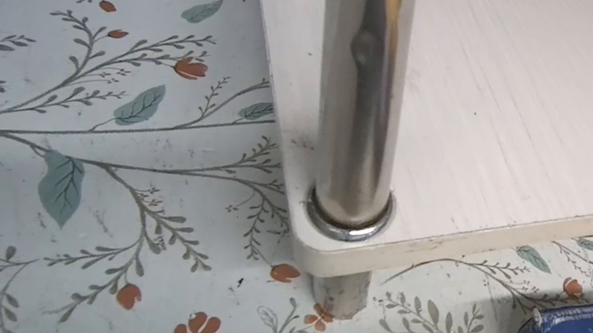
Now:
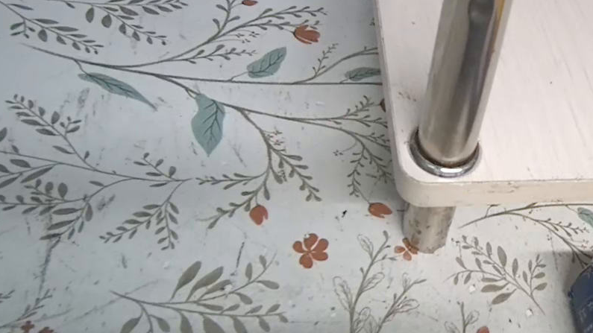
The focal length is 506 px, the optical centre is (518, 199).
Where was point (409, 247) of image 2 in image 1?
[323, 315]
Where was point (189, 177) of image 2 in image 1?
[34, 258]
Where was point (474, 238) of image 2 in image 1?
[400, 294]
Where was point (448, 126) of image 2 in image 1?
[348, 182]
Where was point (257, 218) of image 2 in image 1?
[127, 301]
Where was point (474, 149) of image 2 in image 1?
[386, 203]
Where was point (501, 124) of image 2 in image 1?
[418, 168]
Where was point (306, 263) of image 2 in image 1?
out of view
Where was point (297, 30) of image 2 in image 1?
[179, 64]
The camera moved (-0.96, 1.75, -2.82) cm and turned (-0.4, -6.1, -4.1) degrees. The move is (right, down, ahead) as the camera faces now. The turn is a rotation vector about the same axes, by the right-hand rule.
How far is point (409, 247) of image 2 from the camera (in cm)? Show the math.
In image 1: (323, 315)
Lens distortion: small, but non-square pixels can throw off triangulation
Depth by eye: about 25.9 cm
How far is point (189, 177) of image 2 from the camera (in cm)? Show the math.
In image 1: (34, 258)
Lens distortion: small
Corrected for the turn = (34, 258) rotated by (0.4, 6.1, 4.1) degrees = (126, 220)
Parallax in x = 126 - 189 = -63 px
Pixels from centre = 126 - 518 = -392 px
Depth = (focal length * move right - pixels from centre * move ahead) / parallax = (506 * (-0.96) - (-392) * (-2.82)) / (-63) = (-485.76 - 1105.44) / (-63) = -1591.2 / (-63) = 25.3 cm
